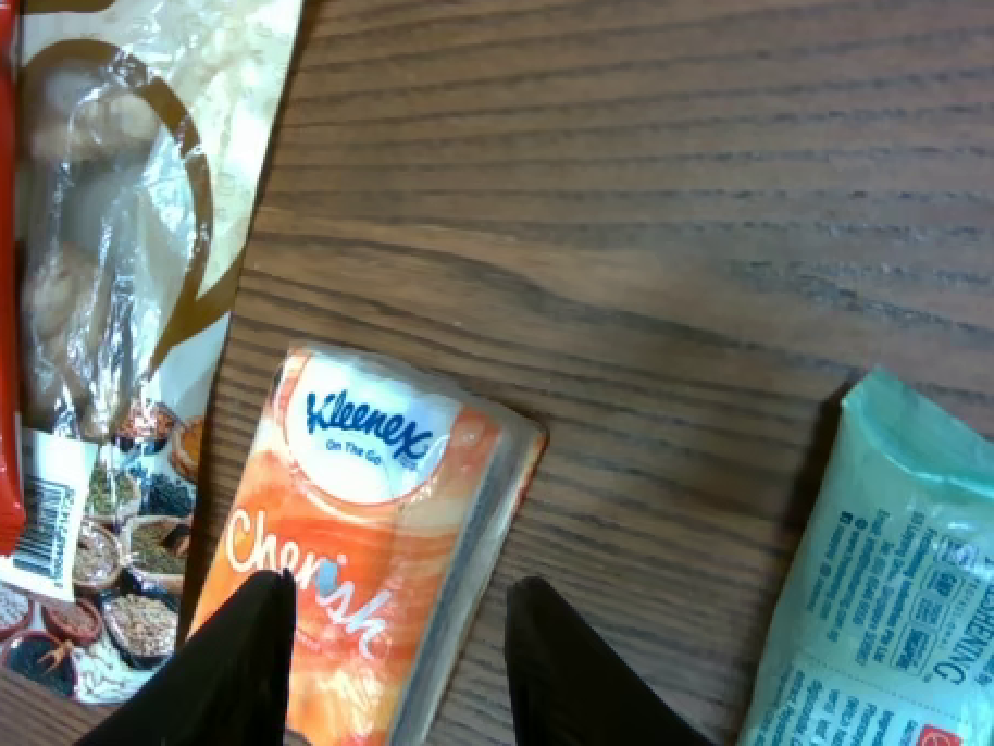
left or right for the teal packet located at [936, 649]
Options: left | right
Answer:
right
